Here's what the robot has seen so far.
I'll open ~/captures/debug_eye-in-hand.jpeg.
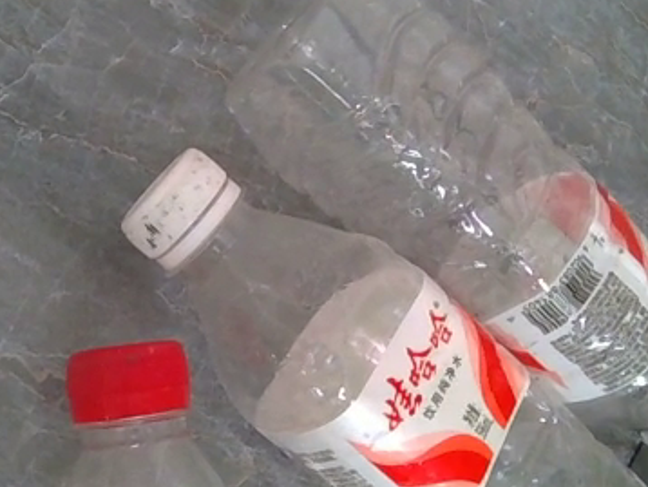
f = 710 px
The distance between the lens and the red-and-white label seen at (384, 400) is 18.7 cm.
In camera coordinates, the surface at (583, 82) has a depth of 34.2 cm.
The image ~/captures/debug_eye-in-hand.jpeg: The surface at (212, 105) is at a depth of 24.6 cm.
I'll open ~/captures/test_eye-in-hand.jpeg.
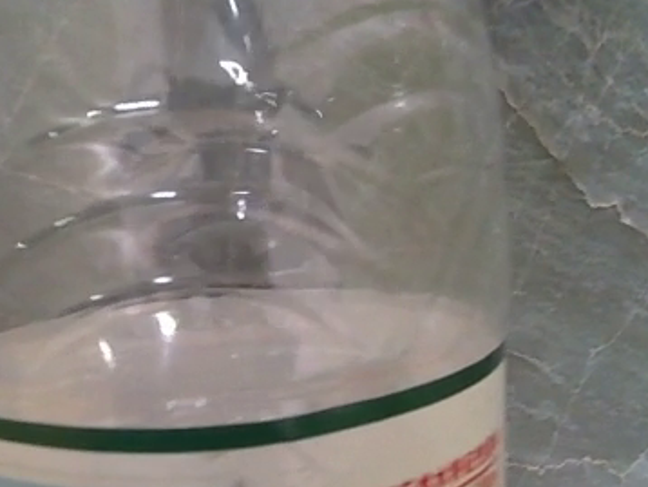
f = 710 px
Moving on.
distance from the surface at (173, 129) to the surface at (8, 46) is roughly 2.7 cm
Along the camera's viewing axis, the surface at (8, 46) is 10.1 cm out.
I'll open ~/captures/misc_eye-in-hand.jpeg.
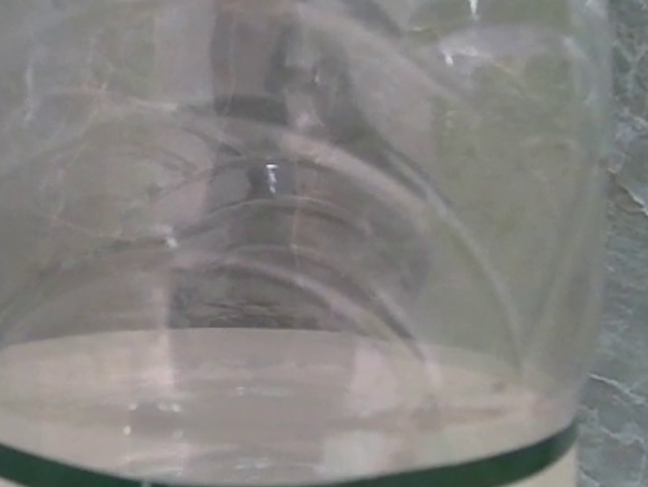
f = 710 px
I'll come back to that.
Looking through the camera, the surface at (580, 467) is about 12.9 cm away.
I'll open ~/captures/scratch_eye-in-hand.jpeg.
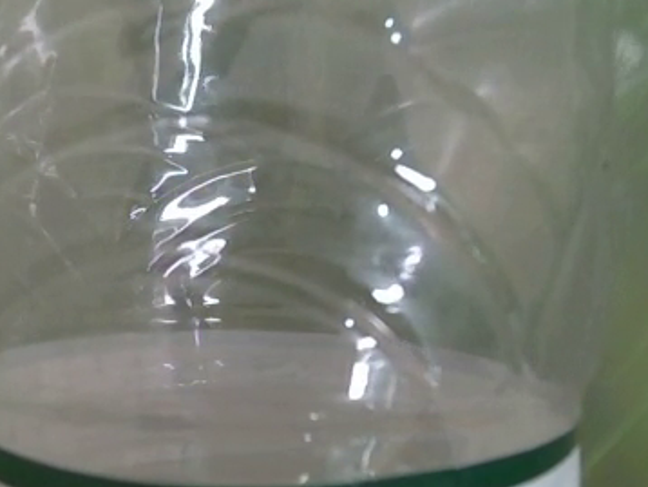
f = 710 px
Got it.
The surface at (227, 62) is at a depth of 10.0 cm.
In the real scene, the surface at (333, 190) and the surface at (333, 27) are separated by 2.4 cm, point to point.
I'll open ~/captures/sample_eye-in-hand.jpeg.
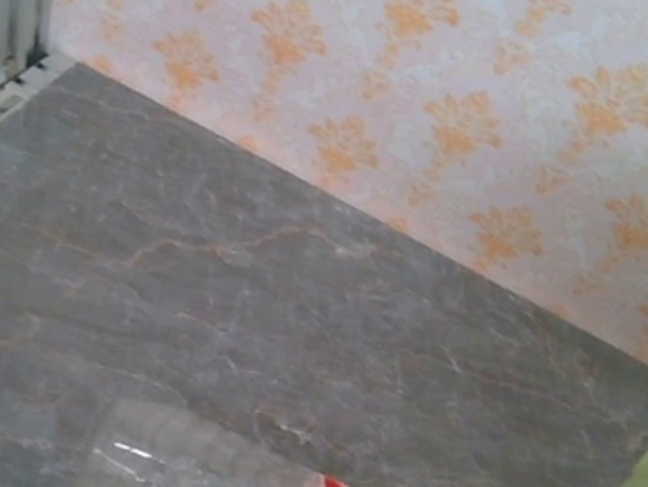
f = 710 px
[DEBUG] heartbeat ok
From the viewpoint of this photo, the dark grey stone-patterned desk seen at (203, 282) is 47.3 cm away.
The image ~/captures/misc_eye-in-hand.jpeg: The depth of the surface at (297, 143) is 11.0 cm.
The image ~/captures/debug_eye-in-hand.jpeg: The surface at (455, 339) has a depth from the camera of 20.4 cm.
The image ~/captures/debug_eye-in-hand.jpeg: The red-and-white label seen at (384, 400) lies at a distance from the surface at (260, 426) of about 4.1 cm.
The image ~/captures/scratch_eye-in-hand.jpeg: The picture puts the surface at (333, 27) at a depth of 10.0 cm.
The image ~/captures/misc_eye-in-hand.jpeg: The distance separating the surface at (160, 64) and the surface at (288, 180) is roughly 2.5 cm.
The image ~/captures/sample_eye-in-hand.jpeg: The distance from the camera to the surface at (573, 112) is 50.1 cm.
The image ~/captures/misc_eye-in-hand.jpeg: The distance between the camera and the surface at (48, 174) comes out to 9.7 cm.
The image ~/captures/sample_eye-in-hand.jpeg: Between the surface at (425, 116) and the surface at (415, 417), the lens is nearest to the surface at (415, 417).
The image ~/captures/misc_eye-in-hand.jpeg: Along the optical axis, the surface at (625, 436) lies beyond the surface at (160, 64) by 2.9 cm.
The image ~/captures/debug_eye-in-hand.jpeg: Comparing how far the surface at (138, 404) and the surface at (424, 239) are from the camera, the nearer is the surface at (138, 404).
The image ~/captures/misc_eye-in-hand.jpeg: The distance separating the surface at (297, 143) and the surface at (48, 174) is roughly 3.7 cm.
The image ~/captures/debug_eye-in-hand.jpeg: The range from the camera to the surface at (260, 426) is 20.5 cm.
